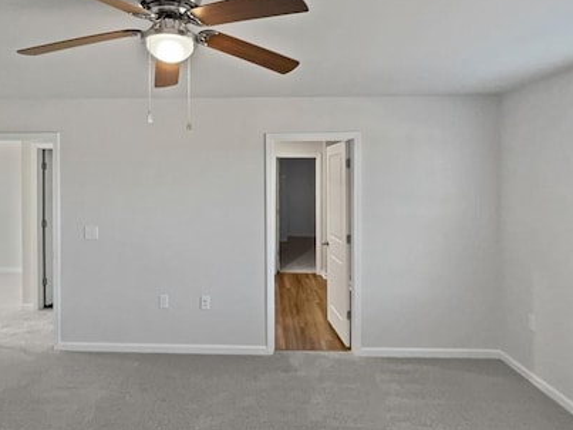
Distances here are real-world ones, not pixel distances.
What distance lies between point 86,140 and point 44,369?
2.05m

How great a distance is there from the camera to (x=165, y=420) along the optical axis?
3.03 meters

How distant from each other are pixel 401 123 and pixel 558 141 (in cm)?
126

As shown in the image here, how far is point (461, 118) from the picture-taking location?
4.37 meters

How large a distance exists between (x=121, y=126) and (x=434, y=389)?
11.3 ft

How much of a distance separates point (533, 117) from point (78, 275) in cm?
410

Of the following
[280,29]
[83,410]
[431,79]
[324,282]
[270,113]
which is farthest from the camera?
[324,282]

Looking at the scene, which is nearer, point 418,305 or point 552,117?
point 552,117

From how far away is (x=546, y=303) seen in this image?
372 cm

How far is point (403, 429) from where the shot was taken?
305cm

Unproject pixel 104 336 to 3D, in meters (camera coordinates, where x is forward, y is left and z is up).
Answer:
(4.30, 1.72, -1.15)

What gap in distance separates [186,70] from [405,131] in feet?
6.94

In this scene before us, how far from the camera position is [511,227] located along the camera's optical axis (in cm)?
422

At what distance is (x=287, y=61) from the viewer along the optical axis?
6.76 feet

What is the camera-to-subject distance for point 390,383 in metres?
3.77

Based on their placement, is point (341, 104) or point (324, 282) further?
point (324, 282)

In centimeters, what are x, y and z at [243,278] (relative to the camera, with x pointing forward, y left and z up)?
(436, 41, -59)

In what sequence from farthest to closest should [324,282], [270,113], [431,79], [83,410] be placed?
[324,282], [270,113], [431,79], [83,410]

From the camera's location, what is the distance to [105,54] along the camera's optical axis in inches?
111

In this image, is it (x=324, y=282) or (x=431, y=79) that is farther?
(x=324, y=282)

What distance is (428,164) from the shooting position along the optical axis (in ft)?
14.4

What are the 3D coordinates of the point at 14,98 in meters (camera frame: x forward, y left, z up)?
(4.14, 2.51, 1.07)

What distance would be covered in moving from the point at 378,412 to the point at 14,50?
3.27m
